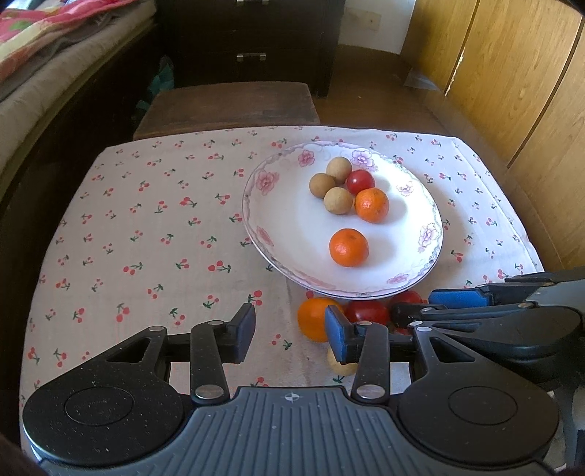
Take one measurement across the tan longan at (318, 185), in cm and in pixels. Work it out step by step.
Actual size ≈ 2.5 cm
Opposite edges: (311, 193), (329, 175)
Size in pixels = √((329 − 311)² + (193 − 175)²) = 25 px
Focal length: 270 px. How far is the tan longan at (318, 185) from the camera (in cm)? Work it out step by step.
Depth = focal length × actual size ÷ size in pixels = 270 × 2.5 ÷ 25 = 27.0 cm
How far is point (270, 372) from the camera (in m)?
0.183
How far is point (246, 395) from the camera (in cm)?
5.8
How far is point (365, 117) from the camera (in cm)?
84.3
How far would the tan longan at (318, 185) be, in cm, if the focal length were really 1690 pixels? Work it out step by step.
Depth = focal length × actual size ÷ size in pixels = 1690 × 2.5 ÷ 25 = 169.0 cm
